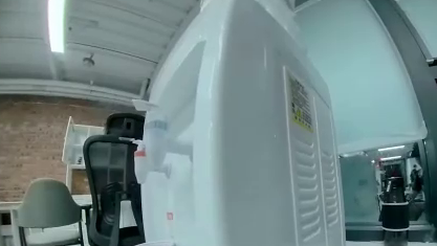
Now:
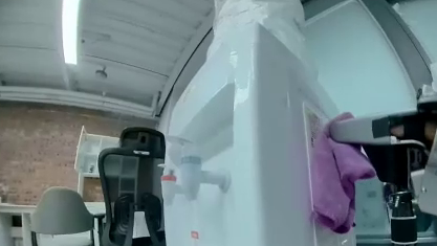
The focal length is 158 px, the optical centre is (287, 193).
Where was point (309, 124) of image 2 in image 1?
[290, 89]
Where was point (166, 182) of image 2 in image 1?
[138, 158]
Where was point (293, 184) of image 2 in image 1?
[266, 147]
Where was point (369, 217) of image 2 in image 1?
[360, 205]
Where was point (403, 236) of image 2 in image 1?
[395, 222]
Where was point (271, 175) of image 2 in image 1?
[236, 130]
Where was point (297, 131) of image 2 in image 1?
[274, 91]
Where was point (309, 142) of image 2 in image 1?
[289, 107]
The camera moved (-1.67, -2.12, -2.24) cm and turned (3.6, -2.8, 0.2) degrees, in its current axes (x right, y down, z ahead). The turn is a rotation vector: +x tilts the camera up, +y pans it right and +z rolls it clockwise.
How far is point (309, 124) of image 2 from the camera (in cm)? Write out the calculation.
Same point in image 1: (290, 89)
Lens distortion: too large to triangulate
Depth by eye ≈ 19.3 cm
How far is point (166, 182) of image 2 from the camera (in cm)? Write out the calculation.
Same point in image 1: (138, 158)
Lens distortion: too large to triangulate
Depth by eye ≈ 21.1 cm
